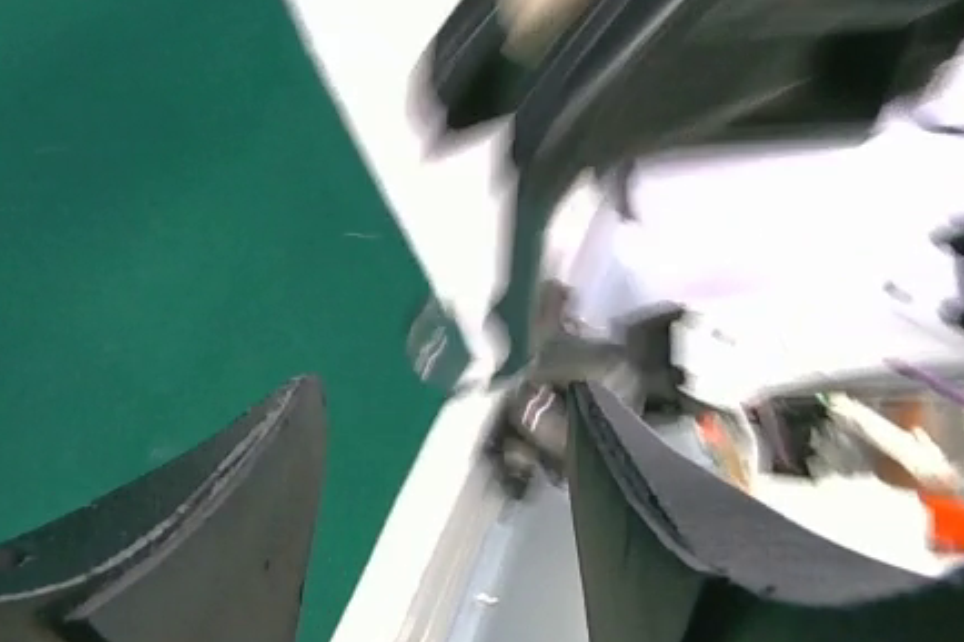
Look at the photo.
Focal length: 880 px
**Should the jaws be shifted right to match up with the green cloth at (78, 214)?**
no

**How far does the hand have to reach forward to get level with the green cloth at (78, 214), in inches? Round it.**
6 in

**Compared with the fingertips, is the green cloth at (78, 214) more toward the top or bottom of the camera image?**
top

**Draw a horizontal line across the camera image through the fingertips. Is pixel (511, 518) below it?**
yes

